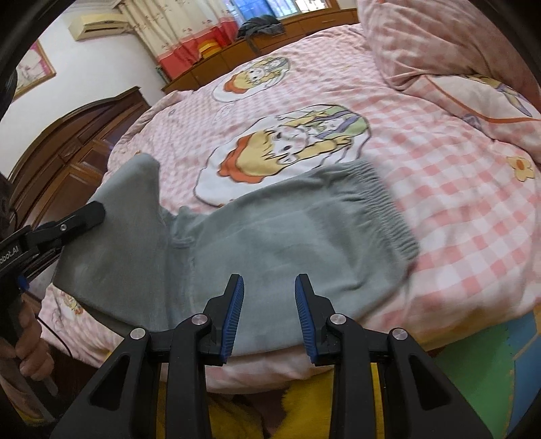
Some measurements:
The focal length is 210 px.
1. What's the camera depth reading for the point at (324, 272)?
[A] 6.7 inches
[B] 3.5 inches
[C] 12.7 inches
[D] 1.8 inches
[A] 6.7 inches
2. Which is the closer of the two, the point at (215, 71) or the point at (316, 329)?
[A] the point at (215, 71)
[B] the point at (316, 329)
[B] the point at (316, 329)
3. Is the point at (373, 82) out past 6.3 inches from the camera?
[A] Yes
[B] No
[A] Yes
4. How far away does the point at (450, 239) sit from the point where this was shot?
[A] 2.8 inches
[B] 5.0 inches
[B] 5.0 inches
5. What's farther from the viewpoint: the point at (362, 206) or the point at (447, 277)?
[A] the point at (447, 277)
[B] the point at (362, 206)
[B] the point at (362, 206)
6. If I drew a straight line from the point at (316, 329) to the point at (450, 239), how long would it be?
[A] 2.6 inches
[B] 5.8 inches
[B] 5.8 inches
